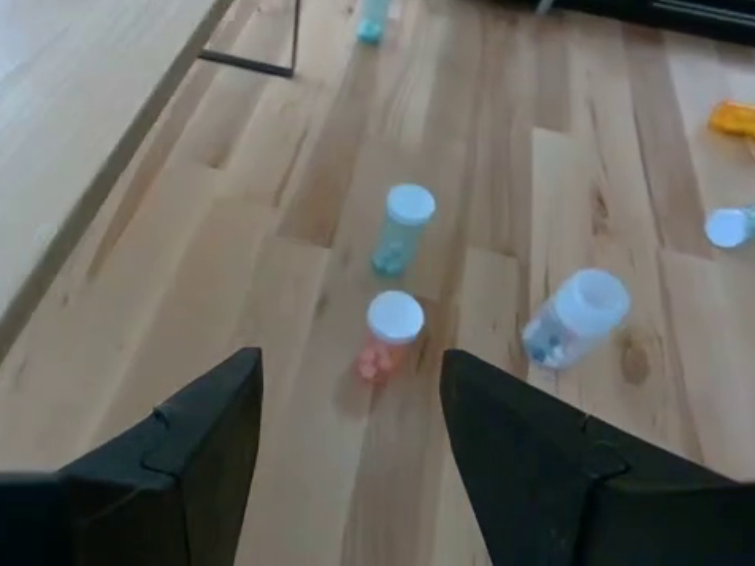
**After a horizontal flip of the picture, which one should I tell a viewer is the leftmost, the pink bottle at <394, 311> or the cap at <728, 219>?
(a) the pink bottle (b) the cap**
b

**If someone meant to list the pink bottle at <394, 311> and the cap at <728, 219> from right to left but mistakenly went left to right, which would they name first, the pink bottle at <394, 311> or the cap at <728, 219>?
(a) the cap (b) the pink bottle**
b

